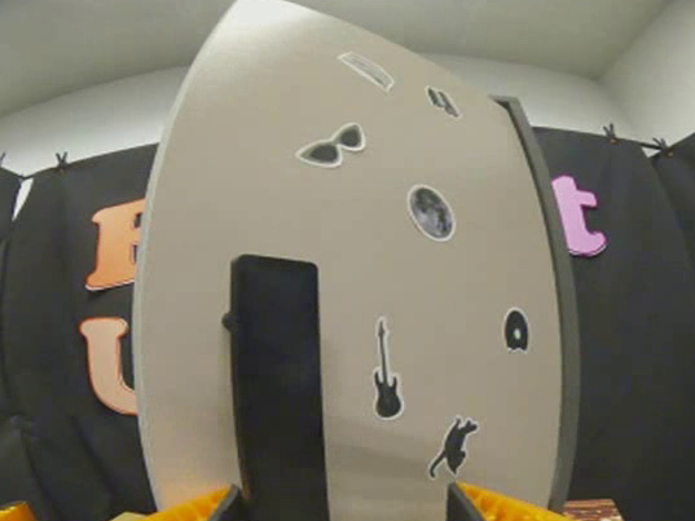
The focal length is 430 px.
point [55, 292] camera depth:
86 cm
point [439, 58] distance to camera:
198 cm
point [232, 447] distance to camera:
13 cm
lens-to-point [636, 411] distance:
73 cm
